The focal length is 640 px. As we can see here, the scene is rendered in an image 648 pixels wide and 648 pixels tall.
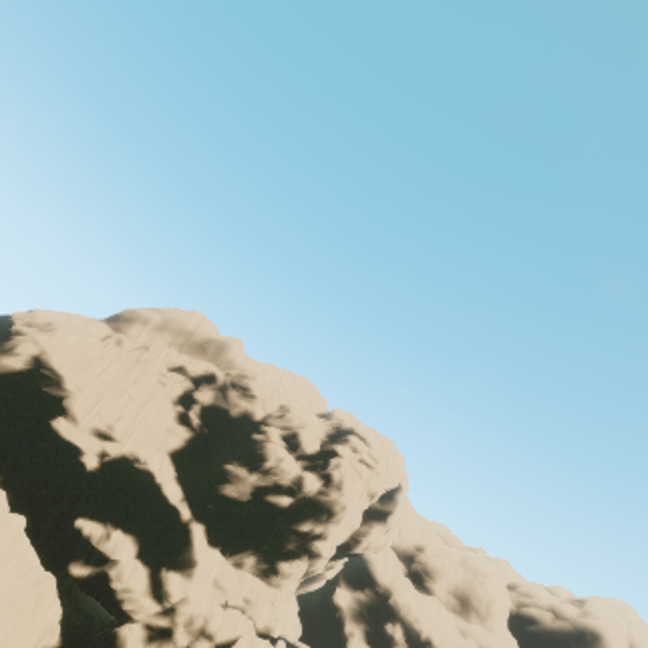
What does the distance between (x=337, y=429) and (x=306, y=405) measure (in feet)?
50.8

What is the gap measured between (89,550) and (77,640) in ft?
20.4

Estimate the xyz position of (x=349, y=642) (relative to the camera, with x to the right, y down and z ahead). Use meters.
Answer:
(2.11, 32.25, 65.84)

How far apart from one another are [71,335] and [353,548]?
1279 inches

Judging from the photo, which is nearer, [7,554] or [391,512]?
[7,554]

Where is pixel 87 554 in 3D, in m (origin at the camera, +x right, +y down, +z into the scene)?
(-18.16, 17.59, 47.35)

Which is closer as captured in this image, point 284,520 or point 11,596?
point 11,596

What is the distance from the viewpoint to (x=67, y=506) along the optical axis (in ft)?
162

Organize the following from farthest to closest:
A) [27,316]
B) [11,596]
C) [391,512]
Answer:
[391,512] > [27,316] > [11,596]

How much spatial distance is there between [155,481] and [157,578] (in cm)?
746

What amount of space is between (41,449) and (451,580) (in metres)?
52.0

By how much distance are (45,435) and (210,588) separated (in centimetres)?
1808

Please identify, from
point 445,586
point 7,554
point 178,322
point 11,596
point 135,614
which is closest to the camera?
point 11,596

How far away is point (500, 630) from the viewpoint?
7501 cm

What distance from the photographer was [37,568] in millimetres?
43451

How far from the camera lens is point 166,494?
5101cm

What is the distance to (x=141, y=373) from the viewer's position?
198 feet

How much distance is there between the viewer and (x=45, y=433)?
51.0 metres

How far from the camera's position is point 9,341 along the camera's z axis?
5288 cm

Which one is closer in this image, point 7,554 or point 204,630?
point 7,554

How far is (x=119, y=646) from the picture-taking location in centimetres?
4317

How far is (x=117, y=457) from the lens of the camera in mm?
52583

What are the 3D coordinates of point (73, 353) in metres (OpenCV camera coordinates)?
(-22.39, 2.67, 54.87)
